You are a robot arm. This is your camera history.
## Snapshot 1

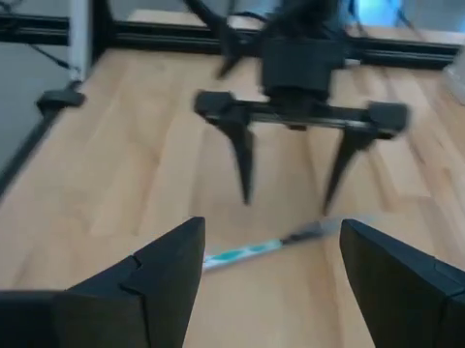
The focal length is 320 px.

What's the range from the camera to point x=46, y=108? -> about 44.8 cm
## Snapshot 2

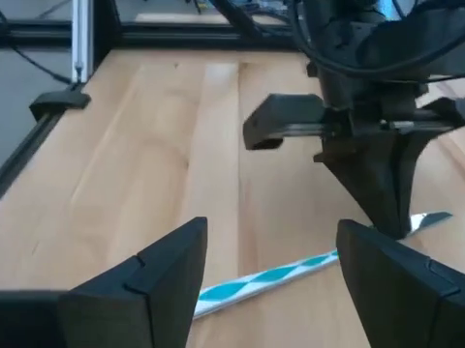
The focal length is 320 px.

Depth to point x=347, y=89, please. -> about 20.4 cm
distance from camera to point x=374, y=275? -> about 7.8 cm
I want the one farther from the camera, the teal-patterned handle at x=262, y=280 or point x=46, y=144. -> point x=46, y=144
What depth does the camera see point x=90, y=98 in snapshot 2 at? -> about 38.4 cm
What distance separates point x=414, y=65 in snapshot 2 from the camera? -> about 16.1 cm
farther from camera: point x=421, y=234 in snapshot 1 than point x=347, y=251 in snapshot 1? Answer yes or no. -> yes
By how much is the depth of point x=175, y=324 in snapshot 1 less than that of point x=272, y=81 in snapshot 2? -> 34.6 cm
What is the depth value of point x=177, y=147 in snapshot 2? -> about 31.7 cm
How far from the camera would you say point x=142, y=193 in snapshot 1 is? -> about 34.6 cm
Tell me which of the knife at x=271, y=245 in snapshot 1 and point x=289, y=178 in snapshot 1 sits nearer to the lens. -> the knife at x=271, y=245 in snapshot 1
